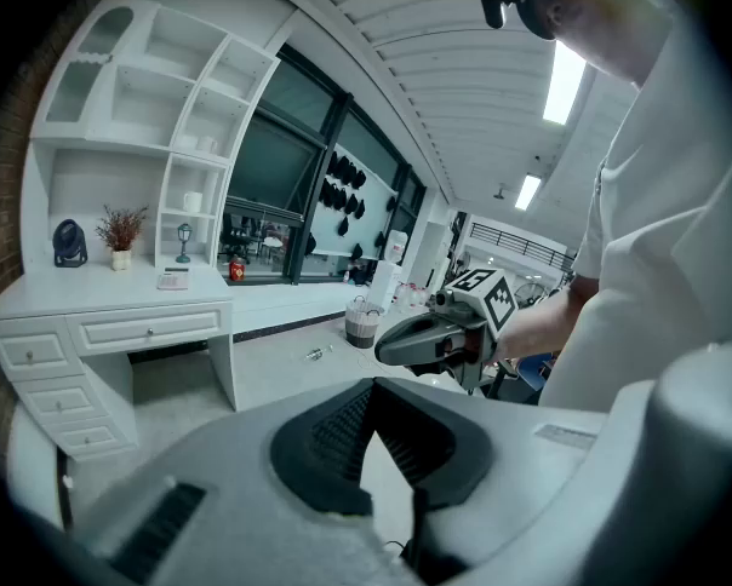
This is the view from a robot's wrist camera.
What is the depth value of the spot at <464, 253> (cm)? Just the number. 520
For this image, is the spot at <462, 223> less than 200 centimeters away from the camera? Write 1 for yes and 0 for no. 0
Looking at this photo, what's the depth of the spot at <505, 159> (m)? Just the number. 1.90
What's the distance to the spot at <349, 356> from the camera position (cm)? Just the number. 172
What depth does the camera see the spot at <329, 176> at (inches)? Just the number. 71
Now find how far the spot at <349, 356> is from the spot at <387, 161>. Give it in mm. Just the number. 2831
